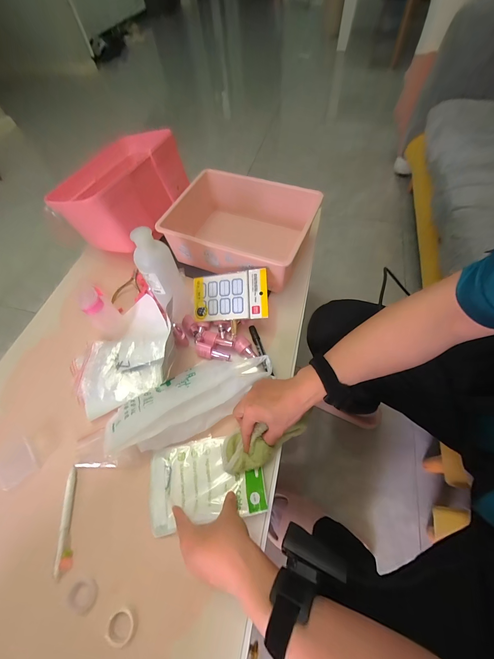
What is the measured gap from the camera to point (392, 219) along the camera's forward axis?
1254 millimetres

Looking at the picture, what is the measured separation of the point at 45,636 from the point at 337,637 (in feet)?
1.274

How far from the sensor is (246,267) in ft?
1.767

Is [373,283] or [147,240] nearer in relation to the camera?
[147,240]

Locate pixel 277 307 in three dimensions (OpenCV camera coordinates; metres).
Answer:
(0.069, -0.049, 0.570)

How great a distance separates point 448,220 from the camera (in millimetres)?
655

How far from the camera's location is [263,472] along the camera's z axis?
40.1 cm

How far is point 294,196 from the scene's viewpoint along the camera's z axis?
0.597m

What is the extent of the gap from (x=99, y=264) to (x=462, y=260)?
0.895 metres

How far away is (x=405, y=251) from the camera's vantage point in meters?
1.067

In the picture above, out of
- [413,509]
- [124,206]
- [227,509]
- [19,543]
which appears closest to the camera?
[227,509]

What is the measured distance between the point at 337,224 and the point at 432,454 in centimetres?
101.4

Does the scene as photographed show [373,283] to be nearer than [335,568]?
No

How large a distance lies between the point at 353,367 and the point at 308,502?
520mm

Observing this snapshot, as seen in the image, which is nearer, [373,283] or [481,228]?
[481,228]

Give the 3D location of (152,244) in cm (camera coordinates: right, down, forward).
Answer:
(-15.7, -14.1, 42.6)

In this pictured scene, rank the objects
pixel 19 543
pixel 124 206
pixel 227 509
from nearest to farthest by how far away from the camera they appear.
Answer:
pixel 227 509 < pixel 19 543 < pixel 124 206

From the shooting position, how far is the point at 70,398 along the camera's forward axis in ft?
1.628

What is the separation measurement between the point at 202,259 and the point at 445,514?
27.73 inches

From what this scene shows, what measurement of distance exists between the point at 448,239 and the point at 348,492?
0.696 metres

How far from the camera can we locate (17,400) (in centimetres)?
50.6

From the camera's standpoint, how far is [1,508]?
0.404 metres

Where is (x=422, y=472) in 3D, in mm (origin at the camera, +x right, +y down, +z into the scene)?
(474, 388, 692)
